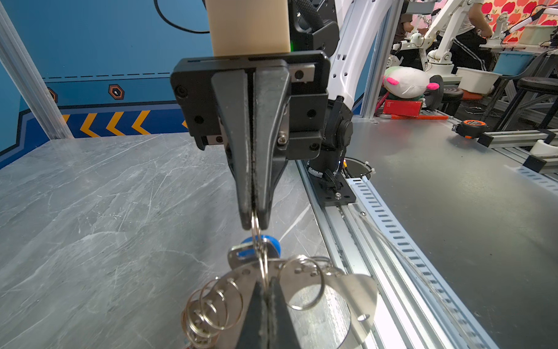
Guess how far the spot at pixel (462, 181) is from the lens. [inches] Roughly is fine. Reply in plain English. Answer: Estimated at 18 inches.
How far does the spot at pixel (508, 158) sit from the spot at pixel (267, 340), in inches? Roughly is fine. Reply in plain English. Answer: Best guess: 28 inches.
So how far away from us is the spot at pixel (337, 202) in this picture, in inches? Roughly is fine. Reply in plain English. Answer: The spot at pixel (337, 202) sits about 15 inches away.
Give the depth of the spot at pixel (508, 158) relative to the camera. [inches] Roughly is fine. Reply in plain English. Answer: It's roughly 21 inches from the lens.
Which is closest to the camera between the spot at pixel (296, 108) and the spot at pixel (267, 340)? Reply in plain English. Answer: The nearer one is the spot at pixel (267, 340).
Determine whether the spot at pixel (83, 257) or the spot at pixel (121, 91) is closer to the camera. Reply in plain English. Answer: The closer one is the spot at pixel (83, 257).
